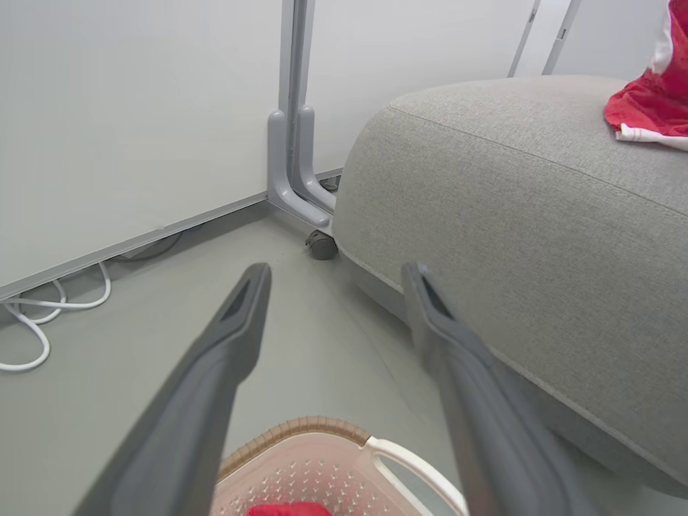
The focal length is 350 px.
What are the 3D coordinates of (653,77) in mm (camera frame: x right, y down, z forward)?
(299, -174, 316)

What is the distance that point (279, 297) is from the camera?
60.4 centimetres

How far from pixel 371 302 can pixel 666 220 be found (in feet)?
1.400

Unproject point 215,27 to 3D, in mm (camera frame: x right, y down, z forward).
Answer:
(-184, -329, 482)

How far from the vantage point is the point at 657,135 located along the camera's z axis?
0.312 meters

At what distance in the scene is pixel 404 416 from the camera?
1.527 feet

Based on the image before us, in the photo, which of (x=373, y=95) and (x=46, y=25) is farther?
(x=373, y=95)

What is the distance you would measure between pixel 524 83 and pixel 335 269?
43.7 centimetres

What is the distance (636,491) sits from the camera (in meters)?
0.411

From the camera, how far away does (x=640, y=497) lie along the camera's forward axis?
0.406m

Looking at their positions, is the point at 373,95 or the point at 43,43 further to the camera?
the point at 373,95

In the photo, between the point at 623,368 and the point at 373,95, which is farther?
the point at 373,95

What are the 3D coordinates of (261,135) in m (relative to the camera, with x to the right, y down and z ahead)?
(-0.154, -0.230, 0.644)

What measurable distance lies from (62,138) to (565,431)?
69.1 cm

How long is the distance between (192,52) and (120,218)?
26.3 centimetres

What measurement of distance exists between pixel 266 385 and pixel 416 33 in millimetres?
829

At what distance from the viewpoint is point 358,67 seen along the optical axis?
0.739 meters

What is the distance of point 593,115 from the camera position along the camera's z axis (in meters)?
0.376

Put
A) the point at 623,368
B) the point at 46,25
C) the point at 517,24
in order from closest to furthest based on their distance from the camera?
the point at 623,368 < the point at 46,25 < the point at 517,24

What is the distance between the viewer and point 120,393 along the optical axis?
43.8 cm

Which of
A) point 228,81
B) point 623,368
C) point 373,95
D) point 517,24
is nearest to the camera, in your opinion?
point 623,368

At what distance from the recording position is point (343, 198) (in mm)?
503

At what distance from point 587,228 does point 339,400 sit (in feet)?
1.160
